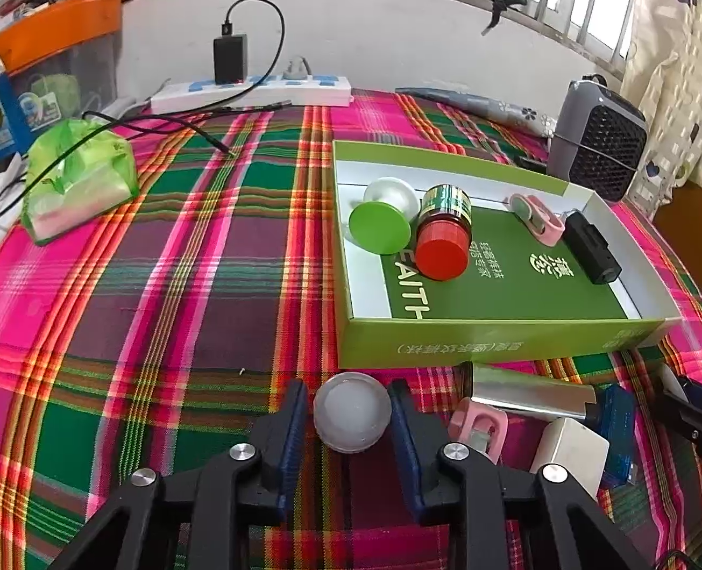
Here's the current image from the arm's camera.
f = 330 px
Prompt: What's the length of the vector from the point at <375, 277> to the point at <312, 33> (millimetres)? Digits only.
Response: 519

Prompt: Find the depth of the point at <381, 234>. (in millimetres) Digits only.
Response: 172

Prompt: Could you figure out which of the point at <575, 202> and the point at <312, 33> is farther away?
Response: point at <312, 33>

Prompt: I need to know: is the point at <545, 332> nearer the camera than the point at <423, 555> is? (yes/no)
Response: no

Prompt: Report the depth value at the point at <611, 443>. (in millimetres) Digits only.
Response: 106

